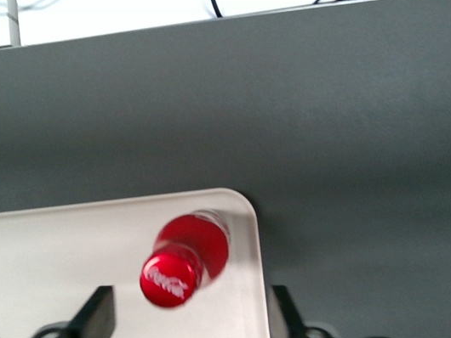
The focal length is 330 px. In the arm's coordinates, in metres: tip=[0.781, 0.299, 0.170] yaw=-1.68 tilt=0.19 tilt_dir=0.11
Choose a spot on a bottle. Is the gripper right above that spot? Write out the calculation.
Bottle: at (179, 265)
Going straight down, the gripper lands at: (191, 289)
Offset right in the picture ~ -0.005 m
Offset up in the picture ~ 0.012 m
Picture right, in the arm's axes = (cos(yaw), sin(yaw)) = (cos(-1.68), sin(-1.68)) = (-0.109, -0.994)
Picture up, in the arm's axes = (-sin(yaw), cos(yaw)) = (0.994, -0.109)
Move = offset right * picture right + offset up * picture up = -0.005 * (-0.109, -0.994) + 0.012 * (0.994, -0.109) = (0.012, 0.004) m
New position = tip + move = (0.781, 0.299) + (0.012, 0.004) = (0.793, 0.303) m
Distance to move = sqrt(0.012**2 + 0.004**2) = 0.013 m
Lined up (within 0.02 m)? 0.013 < 0.02, so yes
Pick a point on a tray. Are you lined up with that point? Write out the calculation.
Tray: at (34, 252)
Going straight down, the gripper lands at: (191, 289)
Offset right in the picture ~ -0.176 m
Offset up in the picture ~ -0.002 m
Picture right, in the arm's axes = (cos(yaw), sin(yaw)) = (cos(-1.68), sin(-1.68)) = (-0.109, -0.994)
Picture up, in the arm's axes = (-sin(yaw), cos(yaw)) = (0.994, -0.109)
Move = offset right * picture right + offset up * picture up = -0.176 * (-0.109, -0.994) + (-0.002) * (0.994, -0.109) = (0.017, 0.175) m
New position = tip + move = (0.781, 0.299) + (0.017, 0.175) = (0.798, 0.474) m
Distance to move = sqrt(0.017**2 + 0.175**2) = 0.176 m
Lined up (within 0.02 m)? 0.176 >= 0.02, so no
